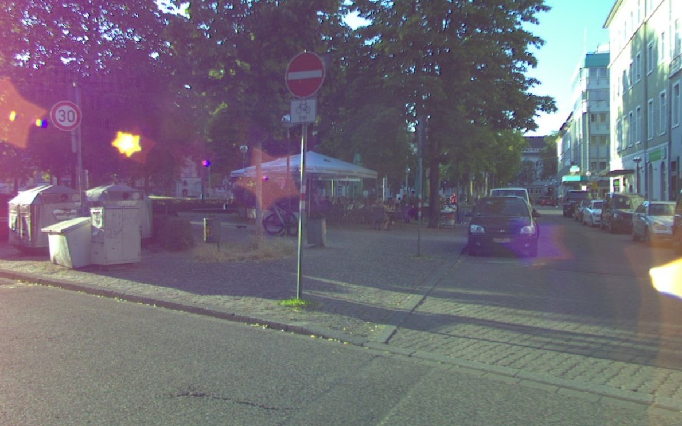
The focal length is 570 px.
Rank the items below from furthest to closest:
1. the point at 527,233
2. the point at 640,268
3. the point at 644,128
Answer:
the point at 644,128 → the point at 527,233 → the point at 640,268

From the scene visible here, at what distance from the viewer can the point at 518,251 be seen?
1372cm

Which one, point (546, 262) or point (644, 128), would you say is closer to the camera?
point (546, 262)

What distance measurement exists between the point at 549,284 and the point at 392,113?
1117cm

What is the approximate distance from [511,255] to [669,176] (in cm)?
2482

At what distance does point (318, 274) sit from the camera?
995 cm

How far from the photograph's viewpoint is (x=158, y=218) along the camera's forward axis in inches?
607

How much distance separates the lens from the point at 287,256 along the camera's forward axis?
475 inches

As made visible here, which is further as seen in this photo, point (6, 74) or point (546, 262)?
point (6, 74)

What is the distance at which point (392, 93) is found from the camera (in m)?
21.8

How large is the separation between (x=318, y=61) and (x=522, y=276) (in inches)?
222

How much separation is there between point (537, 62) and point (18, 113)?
19.1 meters

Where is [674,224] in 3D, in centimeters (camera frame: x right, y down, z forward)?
(876, 28, 1532)

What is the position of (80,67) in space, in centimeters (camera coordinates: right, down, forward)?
(-769, -418, 1649)

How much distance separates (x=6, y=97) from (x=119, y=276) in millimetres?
11585

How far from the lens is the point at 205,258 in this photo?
1127 cm

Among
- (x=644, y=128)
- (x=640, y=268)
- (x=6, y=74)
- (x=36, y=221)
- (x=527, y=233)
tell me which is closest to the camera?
(x=640, y=268)

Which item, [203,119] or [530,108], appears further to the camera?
[530,108]

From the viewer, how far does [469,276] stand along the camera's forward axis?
34.6ft

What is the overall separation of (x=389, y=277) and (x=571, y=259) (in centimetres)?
563

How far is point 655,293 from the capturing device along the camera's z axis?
28.6ft

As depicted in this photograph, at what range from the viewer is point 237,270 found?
10201mm

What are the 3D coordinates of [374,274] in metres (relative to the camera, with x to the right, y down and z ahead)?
(0.59, 1.06, 10.34)
